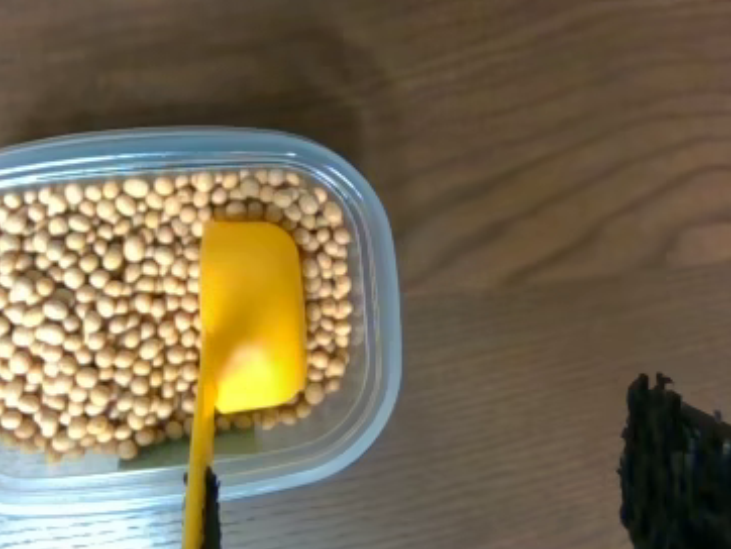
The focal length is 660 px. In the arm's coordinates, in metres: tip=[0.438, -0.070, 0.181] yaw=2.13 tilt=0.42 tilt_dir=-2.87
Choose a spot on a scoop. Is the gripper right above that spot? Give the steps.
Scoop: at (249, 283)
Going straight down, the gripper lands at: (229, 335)
Offset right in the image ~ 0.007 m
Offset up in the image ~ 0.015 m
Image right, in the arm's axes = (cos(yaw), sin(yaw)) = (cos(2.13), sin(2.13)) = (-0.531, 0.848)
Image up, in the arm's axes = (-sin(yaw), cos(yaw)) = (-0.848, -0.531)
Move = offset right * image right + offset up * image up = 0.007 * (-0.531, 0.848) + 0.015 * (-0.848, -0.531) = (-0.016, -0.002) m
Target = tip + move = (0.438, -0.070) + (-0.016, -0.002) = (0.422, -0.072) m
Length of the move = sqrt((-0.016)**2 + (-0.002)**2) = 0.016 m
Lined up (within 0.02 m)? 0.016 < 0.02, so yes
